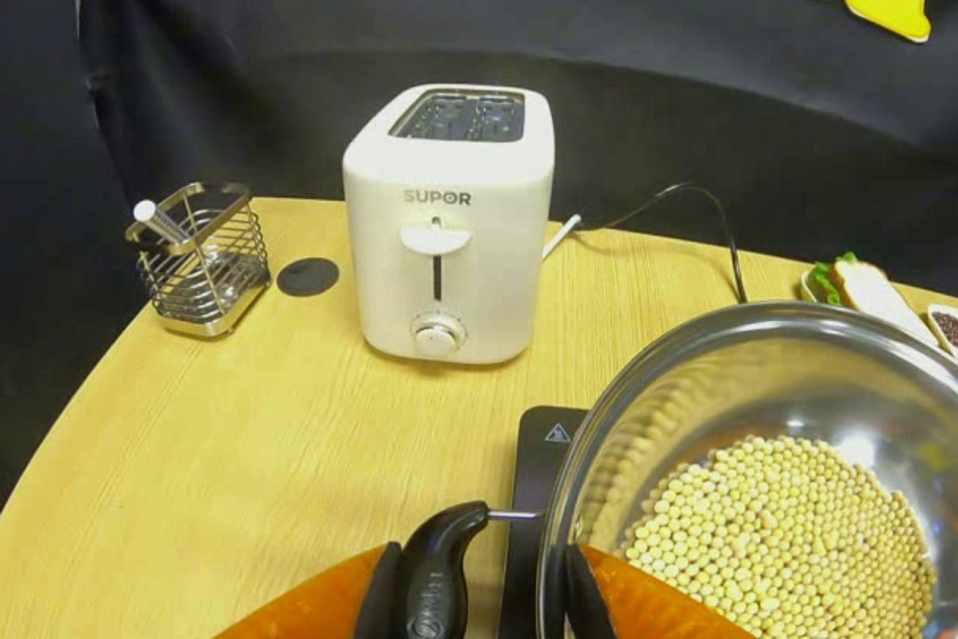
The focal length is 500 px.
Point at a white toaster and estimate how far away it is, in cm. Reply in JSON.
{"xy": [448, 222], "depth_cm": 25.1}
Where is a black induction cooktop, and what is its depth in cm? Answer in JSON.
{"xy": [527, 491], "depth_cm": 22.5}
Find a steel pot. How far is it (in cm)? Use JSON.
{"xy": [756, 372], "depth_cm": 21.4}
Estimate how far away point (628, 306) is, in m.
0.41
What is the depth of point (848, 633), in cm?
14.3
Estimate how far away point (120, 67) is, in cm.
39.2
